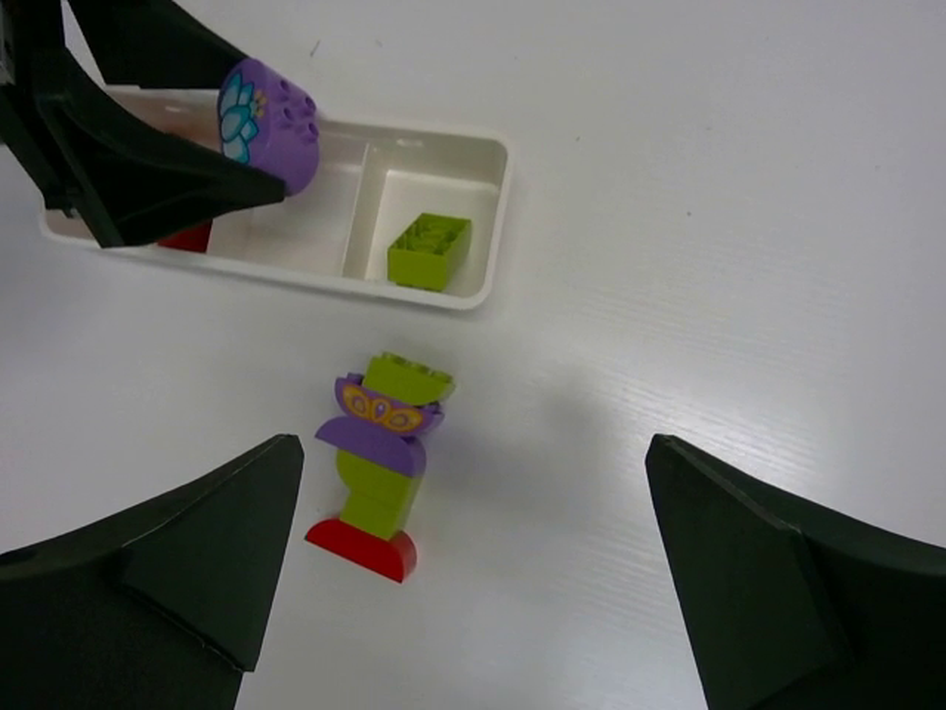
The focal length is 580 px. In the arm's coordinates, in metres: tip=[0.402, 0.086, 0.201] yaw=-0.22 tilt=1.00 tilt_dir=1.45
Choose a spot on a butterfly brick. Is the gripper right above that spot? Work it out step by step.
Butterfly brick: at (382, 417)
Going straight down, the gripper lands at: (526, 443)
Error right in the picture ≈ -0.080 m
Error up in the picture ≈ 0.015 m
Picture right, in the arm's axes = (cos(yaw), sin(yaw)) = (cos(-0.22), sin(-0.22)) = (0.976, -0.218)
Picture up, in the arm's axes = (-sin(yaw), cos(yaw)) = (0.218, 0.976)
Move = error right × picture right + error up × picture up = -0.080 × (0.976, -0.218) + 0.015 × (0.218, 0.976) = (-0.075, 0.032) m
New position = tip + move = (0.402, 0.086) + (-0.075, 0.032) = (0.327, 0.118) m
Distance to move = √((-0.075)² + 0.032²) = 0.082 m
Lined up (within 0.02 m)? 0.082 ≥ 0.02, so no
